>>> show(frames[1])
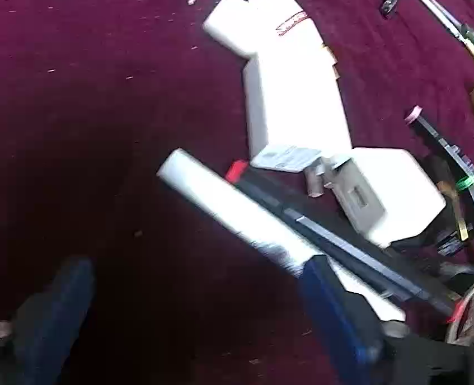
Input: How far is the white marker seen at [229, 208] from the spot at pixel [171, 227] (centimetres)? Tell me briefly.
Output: Best guess: 2.6 centimeters.
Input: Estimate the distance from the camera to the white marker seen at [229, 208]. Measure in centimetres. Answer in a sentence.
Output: It's about 14.8 centimeters away.
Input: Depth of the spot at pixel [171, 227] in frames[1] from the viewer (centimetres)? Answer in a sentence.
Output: It's 14.5 centimeters away.
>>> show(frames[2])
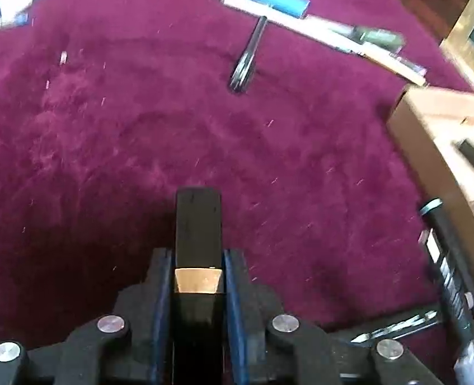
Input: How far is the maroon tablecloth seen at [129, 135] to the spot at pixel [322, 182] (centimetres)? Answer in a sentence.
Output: It's about 12.3 centimeters.
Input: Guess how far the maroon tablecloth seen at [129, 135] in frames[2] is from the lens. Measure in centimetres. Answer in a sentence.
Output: It's 19.4 centimeters away.
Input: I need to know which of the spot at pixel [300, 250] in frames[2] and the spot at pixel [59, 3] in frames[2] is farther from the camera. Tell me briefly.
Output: Looks like the spot at pixel [59, 3] in frames[2].
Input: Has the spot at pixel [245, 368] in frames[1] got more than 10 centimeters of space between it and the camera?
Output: yes
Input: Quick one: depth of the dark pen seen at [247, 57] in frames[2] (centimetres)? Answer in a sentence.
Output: The depth is 25.9 centimeters.
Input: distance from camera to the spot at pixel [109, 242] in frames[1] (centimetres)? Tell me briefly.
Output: 13.2 centimeters or so.
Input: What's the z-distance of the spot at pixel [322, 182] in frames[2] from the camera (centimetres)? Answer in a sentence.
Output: That's 21.7 centimeters.
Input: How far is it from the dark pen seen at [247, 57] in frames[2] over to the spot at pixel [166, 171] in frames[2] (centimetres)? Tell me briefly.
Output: roughly 12.8 centimeters
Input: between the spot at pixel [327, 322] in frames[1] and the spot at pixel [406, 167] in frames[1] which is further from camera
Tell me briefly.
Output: The spot at pixel [406, 167] in frames[1].
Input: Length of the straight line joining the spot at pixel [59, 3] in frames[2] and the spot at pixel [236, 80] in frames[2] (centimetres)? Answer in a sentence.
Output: They're about 18.8 centimeters apart.
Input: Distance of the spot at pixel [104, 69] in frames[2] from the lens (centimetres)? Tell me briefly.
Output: About 21.9 centimeters from the camera.
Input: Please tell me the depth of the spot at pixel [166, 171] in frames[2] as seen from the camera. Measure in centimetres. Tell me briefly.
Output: Estimated at 18.8 centimeters.
